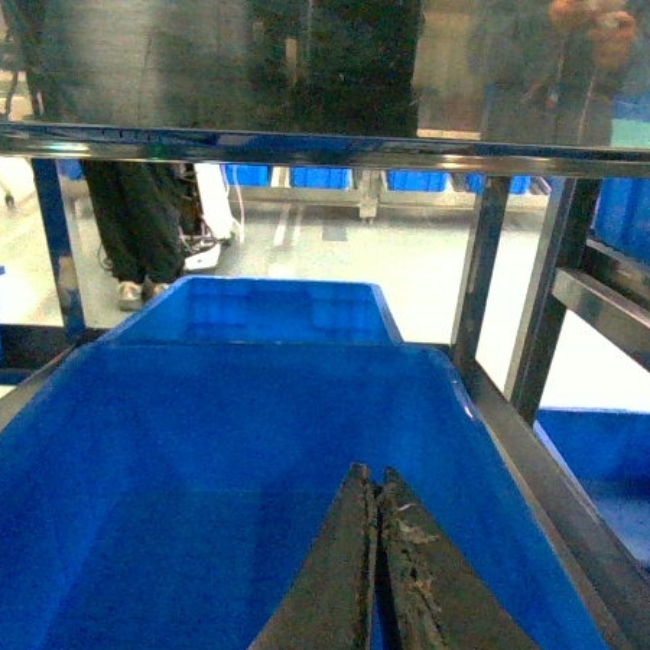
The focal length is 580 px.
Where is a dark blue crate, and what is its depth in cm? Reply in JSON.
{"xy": [217, 309], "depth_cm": 99.9}
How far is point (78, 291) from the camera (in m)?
0.973
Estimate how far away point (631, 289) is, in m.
0.737
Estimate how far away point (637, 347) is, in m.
0.676
